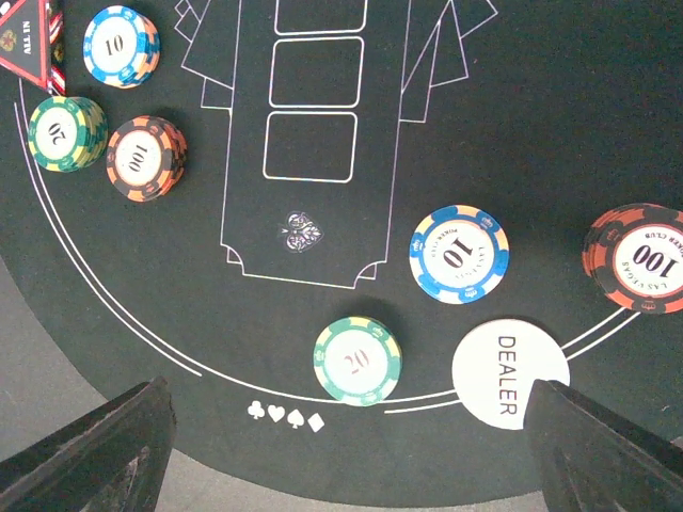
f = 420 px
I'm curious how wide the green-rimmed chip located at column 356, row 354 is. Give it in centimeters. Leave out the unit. 4.0
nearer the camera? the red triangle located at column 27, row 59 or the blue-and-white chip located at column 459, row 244 blue-and-white chip
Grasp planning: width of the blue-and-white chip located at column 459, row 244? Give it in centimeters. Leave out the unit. 3.9
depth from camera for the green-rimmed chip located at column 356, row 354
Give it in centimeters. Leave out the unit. 18.5
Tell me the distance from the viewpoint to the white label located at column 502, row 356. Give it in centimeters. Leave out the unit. 17.9
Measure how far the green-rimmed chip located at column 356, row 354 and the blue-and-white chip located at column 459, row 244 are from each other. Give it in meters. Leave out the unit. 0.065
